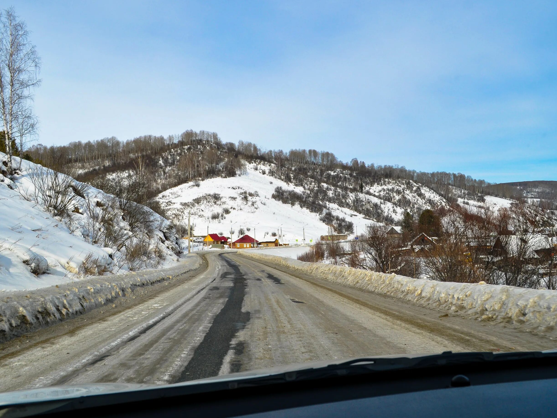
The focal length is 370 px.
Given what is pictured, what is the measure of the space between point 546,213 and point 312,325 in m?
18.4

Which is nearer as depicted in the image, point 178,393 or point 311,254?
point 178,393

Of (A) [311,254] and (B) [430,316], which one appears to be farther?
(A) [311,254]

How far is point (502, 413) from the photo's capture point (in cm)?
187

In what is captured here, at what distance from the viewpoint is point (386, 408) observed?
6.61 ft

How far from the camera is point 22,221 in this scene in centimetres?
1630

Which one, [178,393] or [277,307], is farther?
[277,307]

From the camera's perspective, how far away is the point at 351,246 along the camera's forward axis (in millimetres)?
31333

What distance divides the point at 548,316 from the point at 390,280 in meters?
6.84

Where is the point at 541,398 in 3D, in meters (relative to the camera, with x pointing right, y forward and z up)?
(1.50, 2.05, -1.08)

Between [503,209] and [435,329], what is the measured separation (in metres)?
15.9

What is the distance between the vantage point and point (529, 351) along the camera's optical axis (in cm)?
296

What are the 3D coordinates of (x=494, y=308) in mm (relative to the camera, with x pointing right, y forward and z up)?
(4535, 7581, -2091)

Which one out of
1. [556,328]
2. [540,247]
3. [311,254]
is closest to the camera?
[556,328]

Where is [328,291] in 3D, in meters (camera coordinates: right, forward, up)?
(1.83, 13.51, -2.99)

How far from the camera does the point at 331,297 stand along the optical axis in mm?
11637

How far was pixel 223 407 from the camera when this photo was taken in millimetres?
2125

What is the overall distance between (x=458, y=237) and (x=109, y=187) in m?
27.3

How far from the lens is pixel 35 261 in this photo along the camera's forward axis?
40.5ft

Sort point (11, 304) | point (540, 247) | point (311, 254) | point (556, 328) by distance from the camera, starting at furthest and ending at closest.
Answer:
point (311, 254) → point (540, 247) → point (11, 304) → point (556, 328)

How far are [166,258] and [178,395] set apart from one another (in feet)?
108

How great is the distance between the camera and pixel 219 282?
56.1 ft

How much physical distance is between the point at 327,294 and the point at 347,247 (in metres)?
33.2
